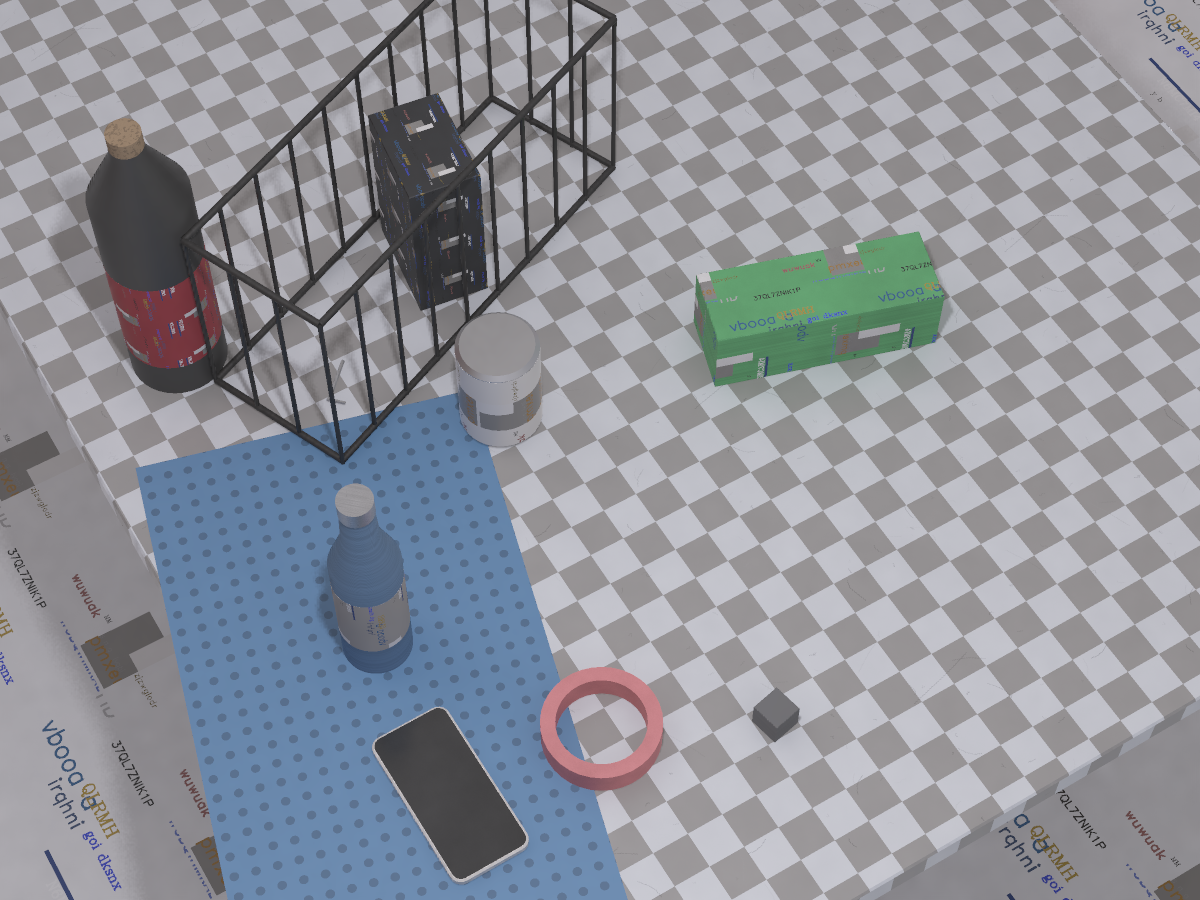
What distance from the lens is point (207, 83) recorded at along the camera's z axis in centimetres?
237.7

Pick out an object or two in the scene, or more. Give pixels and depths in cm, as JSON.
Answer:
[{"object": "phone", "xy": [450, 795], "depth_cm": 195.7}]

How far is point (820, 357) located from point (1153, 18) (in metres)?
1.381

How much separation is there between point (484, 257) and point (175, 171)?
325mm

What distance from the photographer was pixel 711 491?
2124 millimetres

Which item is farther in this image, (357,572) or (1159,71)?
(1159,71)

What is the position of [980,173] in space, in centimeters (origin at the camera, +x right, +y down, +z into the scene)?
(36.5, -26.6, 231.6)

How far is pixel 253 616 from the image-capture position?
2055 mm

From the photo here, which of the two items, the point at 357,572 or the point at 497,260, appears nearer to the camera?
the point at 357,572

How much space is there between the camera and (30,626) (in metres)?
2.821

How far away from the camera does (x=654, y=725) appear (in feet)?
6.475

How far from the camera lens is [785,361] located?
217.5cm

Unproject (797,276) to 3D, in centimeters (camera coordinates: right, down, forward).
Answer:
(17.7, -15.5, 215.9)

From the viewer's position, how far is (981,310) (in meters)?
2.229

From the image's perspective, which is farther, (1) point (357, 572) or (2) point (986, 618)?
(2) point (986, 618)

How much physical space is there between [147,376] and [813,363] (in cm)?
60.1

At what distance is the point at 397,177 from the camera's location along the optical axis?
82.84 inches

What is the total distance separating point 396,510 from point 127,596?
2.727ft
